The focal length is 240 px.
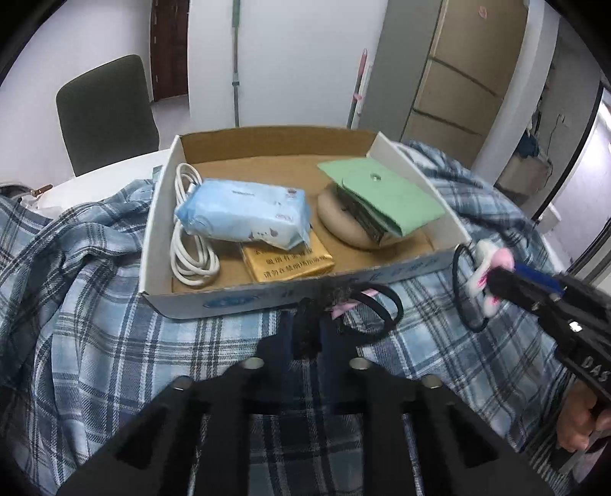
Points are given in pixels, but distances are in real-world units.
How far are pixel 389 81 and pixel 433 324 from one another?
114.2cm

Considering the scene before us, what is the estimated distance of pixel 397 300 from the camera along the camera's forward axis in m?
0.158

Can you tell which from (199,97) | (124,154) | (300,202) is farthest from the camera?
(199,97)

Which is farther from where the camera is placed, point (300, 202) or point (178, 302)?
point (300, 202)

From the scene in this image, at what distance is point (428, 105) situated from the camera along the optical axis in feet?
2.285

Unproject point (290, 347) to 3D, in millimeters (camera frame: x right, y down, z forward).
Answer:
(-6, 37, 92)

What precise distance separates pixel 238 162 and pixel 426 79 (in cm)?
86.0

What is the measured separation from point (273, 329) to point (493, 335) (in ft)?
0.645

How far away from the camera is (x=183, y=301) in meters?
0.112

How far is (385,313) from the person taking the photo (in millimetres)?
145

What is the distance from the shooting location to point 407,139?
32.94 inches

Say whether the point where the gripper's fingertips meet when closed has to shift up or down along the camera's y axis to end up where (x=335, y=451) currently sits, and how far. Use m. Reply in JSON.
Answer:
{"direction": "down", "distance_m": 0.074}

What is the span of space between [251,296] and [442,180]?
0.281m

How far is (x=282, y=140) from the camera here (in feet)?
0.782

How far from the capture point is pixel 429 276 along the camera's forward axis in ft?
0.613

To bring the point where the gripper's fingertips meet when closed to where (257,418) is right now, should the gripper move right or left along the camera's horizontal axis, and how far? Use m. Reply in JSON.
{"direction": "left", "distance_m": 0.026}

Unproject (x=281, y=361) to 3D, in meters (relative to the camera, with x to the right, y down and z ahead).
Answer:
(-0.009, 0.040, 0.083)

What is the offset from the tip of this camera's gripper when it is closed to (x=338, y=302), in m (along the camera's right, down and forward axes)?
(0.020, -0.007, 0.012)

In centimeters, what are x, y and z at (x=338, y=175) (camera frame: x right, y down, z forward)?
(2.7, -6.5, 17.7)

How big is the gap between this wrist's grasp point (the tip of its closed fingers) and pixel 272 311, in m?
0.030

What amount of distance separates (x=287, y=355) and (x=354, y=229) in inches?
4.79

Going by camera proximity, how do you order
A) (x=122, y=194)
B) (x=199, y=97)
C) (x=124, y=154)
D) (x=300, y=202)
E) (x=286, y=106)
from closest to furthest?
(x=300, y=202) < (x=122, y=194) < (x=124, y=154) < (x=199, y=97) < (x=286, y=106)

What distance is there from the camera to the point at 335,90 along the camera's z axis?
3.380ft

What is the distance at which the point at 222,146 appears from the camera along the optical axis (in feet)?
0.728

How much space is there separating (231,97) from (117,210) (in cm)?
113.7

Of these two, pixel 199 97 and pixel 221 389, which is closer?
pixel 221 389

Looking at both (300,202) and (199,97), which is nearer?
(300,202)
